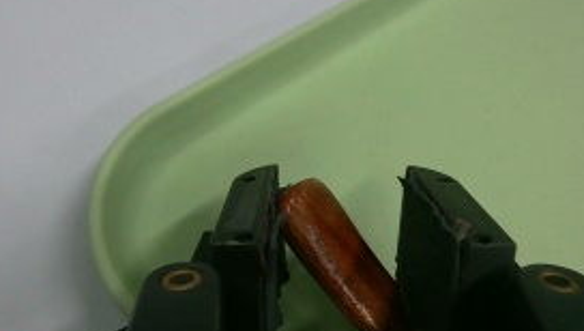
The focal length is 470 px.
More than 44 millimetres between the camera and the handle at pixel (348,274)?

Yes.

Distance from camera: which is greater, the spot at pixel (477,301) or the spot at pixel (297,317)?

The spot at pixel (297,317).

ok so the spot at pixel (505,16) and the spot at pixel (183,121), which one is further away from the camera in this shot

The spot at pixel (505,16).

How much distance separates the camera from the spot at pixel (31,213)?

112 millimetres.

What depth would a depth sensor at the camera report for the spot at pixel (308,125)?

135 millimetres.

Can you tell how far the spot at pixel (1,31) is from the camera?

139 millimetres.

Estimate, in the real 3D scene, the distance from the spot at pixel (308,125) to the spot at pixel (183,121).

35 millimetres.

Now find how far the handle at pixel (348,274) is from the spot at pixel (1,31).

124 millimetres.

